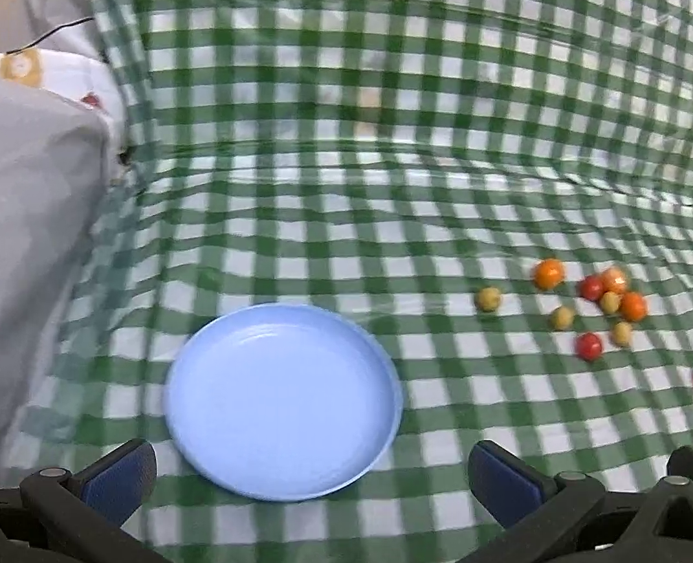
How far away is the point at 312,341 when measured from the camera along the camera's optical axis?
45.2 centimetres

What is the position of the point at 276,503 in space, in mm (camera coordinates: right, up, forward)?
(-52, -169, 339)

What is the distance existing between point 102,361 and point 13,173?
209 mm

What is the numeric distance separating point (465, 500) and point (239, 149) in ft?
1.84

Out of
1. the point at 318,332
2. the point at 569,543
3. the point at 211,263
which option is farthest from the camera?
the point at 211,263

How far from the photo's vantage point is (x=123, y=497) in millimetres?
106

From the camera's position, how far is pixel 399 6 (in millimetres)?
605

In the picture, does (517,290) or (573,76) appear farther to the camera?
(573,76)

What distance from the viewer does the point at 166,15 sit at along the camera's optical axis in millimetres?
561

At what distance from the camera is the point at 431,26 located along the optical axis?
627 millimetres

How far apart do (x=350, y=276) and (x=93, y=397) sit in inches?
11.70

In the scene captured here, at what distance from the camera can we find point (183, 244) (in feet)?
1.70

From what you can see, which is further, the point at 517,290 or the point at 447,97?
the point at 447,97

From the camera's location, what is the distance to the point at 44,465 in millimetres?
299

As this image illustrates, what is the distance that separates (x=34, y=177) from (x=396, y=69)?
505 millimetres

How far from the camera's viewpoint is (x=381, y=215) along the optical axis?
0.61m

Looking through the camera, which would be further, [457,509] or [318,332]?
[318,332]

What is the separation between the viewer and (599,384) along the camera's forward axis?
463 mm

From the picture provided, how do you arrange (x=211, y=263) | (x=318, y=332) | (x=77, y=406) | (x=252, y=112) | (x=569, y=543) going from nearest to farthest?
(x=569, y=543)
(x=77, y=406)
(x=318, y=332)
(x=211, y=263)
(x=252, y=112)

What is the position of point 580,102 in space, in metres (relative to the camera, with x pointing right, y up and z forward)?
(0.392, 0.306, 0.702)

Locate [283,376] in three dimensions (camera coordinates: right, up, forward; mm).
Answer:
(-57, -85, 424)

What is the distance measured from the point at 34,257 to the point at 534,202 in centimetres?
64.9

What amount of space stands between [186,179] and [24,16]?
1.207ft
